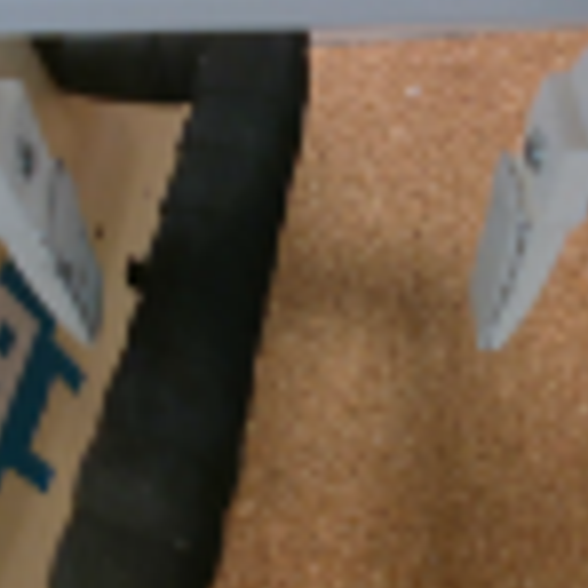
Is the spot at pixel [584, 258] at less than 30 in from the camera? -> yes
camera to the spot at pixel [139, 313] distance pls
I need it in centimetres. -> 17.8 cm
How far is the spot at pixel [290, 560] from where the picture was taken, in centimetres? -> 30.4 cm
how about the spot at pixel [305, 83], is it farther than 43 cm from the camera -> no
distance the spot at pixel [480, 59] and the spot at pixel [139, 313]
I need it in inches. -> 11.4 in
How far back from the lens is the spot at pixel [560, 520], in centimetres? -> 29.1 cm
